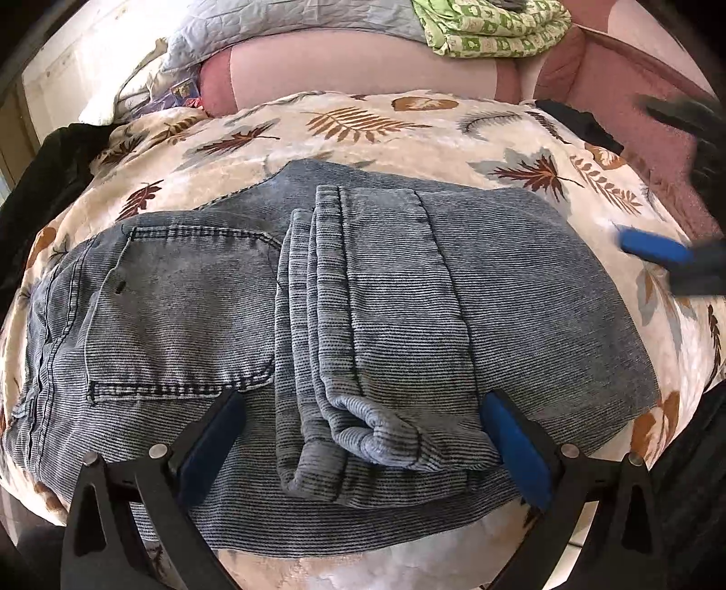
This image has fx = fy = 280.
1. Does the camera see the spot at pixel column 213, row 414 at a greater distance than the spot at pixel column 352, row 282? True or false?
false
2. Checking: how far is the leaf-print blanket at pixel column 372, row 127 from my camera right now, in m? Tell me briefly.
0.300 m or so.
3. Where in the image do you see the blue-grey corduroy pants, and how far from the camera (in m)?
column 327, row 317, 0.120 m
4. Measure the straight-line distance from the spot at pixel column 303, row 545 to the spot at pixel column 144, row 427. Report lengths in m. Tell me briefly.
~0.080 m
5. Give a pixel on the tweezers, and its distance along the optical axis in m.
This photo doesn't show any tweezers.
